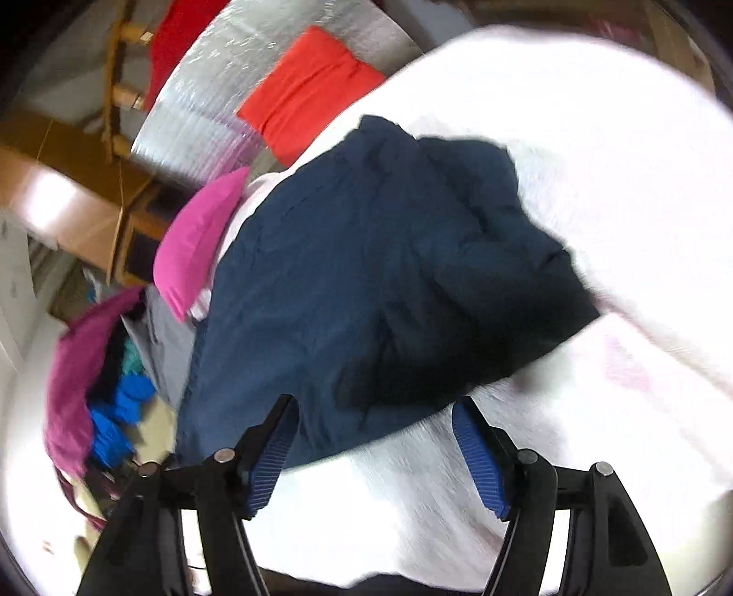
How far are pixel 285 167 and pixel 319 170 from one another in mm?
571

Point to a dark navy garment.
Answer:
(368, 257)

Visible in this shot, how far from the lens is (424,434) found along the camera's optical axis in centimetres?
13.8

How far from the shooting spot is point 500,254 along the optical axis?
0.391 ft

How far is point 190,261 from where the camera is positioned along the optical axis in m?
0.56

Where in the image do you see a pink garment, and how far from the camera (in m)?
[197, 238], 0.561 m

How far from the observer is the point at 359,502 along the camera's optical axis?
0.14m

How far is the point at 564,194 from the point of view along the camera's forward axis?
5.16 inches

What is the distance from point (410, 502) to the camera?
0.12m

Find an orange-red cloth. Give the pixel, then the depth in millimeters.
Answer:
[313, 86], 625 millimeters

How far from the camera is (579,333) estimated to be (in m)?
0.10

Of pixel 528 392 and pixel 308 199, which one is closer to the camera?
pixel 528 392

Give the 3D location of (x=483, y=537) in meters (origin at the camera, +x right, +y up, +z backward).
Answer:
(0.055, -0.110, -0.089)

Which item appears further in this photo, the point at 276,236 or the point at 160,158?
the point at 160,158

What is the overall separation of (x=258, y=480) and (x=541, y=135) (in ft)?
0.84

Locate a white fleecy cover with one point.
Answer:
(599, 160)

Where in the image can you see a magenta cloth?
[72, 377]

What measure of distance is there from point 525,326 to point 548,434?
5.0 centimetres

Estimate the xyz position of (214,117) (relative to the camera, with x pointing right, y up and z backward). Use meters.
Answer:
(-0.537, 0.653, -0.753)

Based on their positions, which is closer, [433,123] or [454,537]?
[454,537]

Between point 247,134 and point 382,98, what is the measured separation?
652 millimetres

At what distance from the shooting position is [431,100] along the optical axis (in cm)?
29.1
